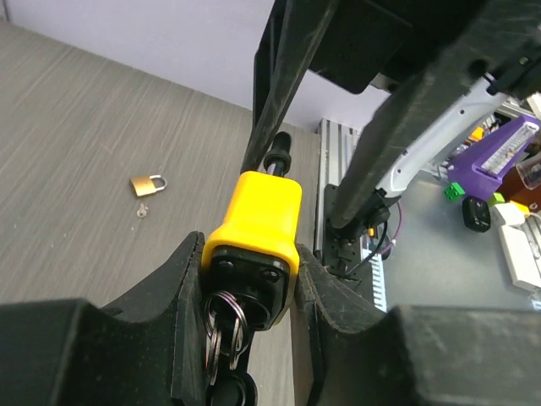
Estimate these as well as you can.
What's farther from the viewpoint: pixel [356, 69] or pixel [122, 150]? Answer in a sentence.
For pixel [356, 69] versus pixel [122, 150], the deeper object is pixel [122, 150].
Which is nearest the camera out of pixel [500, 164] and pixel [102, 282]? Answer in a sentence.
Between pixel [500, 164] and pixel [102, 282], the one more in the foreground is pixel [102, 282].
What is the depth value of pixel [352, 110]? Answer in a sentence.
The distance from the camera to pixel [352, 110] is 852 millimetres.
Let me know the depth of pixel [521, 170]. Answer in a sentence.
From where the picture was taken, pixel [521, 170] is about 874 millimetres away.
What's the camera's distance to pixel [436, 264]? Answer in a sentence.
The camera is separated from pixel [436, 264] by 712 millimetres.
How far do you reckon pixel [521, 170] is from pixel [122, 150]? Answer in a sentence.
distance from pixel [521, 170] to pixel [122, 150] is roughly 888 millimetres
